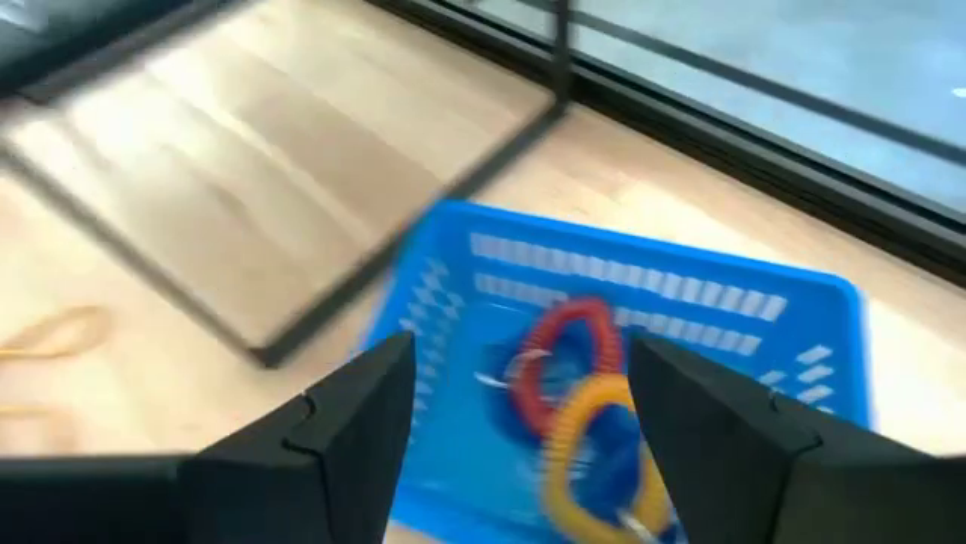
the red coil at pixel 562,355 separation from fingertips: 10.1 centimeters
remaining stroke from fingertips to the yellow coil at pixel 596,440: 4.7 centimeters
the blue basket at pixel 634,304 offset left or right of the jaws: 5.1 centimeters to the right
shift to point the jaws at the yellow coil at pixel 596,440: 3.1 centimeters to the right, 6.3 centimeters down
